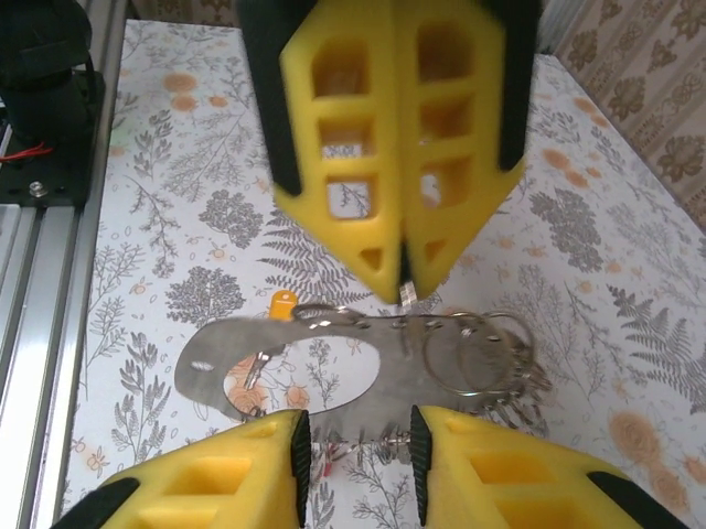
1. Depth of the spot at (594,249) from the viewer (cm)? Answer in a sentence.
I'd estimate 49.5 cm.
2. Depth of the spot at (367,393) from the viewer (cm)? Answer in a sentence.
I'd estimate 34.1 cm.
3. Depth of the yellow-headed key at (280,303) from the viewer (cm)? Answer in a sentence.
I'd estimate 37.2 cm.
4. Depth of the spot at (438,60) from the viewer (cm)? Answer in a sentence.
I'd estimate 8.7 cm.
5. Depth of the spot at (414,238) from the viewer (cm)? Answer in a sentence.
I'd estimate 9.1 cm.
